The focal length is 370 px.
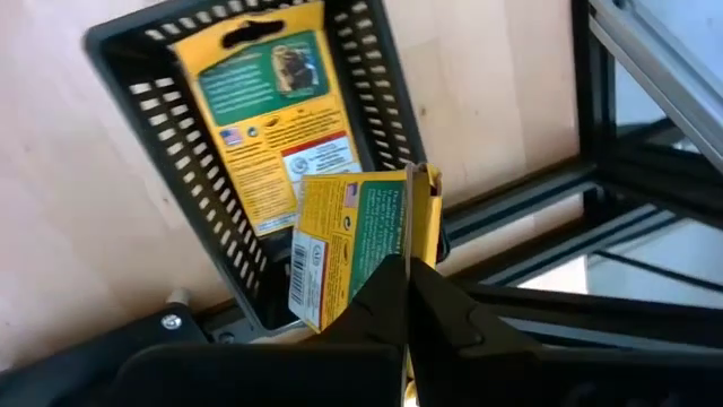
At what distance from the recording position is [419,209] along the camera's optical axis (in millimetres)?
102

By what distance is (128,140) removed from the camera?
7.82 inches

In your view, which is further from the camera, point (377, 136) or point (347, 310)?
point (377, 136)

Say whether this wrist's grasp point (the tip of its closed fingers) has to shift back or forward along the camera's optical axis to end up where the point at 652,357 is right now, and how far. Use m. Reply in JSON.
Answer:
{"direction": "back", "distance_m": 0.074}

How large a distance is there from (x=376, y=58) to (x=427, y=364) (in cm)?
15.2

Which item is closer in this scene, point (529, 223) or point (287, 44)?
point (287, 44)

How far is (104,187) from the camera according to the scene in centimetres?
20.2

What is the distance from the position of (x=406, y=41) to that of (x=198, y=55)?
0.400 ft

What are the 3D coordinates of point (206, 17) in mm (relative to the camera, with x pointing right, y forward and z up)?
(-68, 154, 81)

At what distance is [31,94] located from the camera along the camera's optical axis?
7.10 inches

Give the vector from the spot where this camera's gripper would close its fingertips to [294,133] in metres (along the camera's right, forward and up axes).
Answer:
(-0.051, 0.100, 0.061)

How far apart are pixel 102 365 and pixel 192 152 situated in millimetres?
141

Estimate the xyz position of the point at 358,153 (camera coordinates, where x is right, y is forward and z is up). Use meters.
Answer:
(-0.004, 0.230, 0.034)

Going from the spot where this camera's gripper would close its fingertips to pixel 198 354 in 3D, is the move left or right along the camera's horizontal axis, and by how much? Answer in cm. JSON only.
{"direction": "left", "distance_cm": 2.6}

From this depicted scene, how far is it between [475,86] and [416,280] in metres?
0.201

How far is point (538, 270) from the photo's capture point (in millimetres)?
308

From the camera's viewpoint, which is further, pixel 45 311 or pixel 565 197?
pixel 565 197

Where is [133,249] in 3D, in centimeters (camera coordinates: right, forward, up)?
(-13.8, 21.7, -2.5)

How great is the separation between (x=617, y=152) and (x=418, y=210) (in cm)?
24.6

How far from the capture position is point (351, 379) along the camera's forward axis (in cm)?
3.6

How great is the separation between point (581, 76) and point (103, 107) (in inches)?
12.28

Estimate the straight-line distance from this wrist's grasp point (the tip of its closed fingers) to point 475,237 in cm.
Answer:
18.1

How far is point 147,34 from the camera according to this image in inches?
5.75

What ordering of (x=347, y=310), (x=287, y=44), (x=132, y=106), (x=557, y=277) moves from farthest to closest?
(x=557, y=277)
(x=287, y=44)
(x=132, y=106)
(x=347, y=310)

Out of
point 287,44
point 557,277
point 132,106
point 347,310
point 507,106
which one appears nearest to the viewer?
point 347,310

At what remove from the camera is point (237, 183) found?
0.691 ft

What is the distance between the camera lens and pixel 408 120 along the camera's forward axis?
18.7 cm
